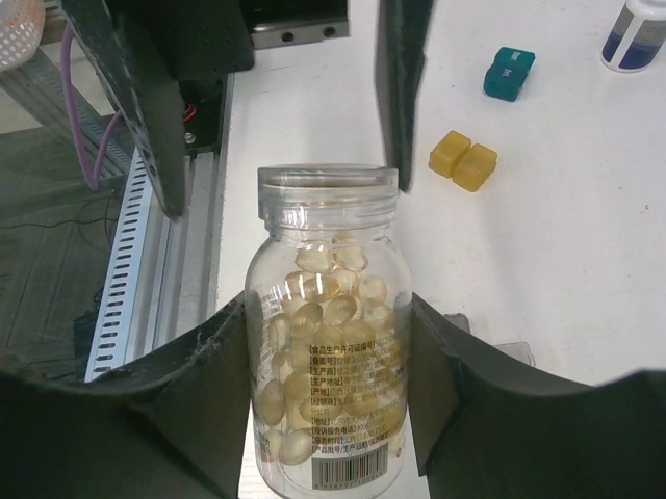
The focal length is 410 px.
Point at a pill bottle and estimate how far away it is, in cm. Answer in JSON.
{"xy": [329, 281], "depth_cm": 10.2}
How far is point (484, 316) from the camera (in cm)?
34.6
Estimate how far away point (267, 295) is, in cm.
10.9
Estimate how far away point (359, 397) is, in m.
0.11
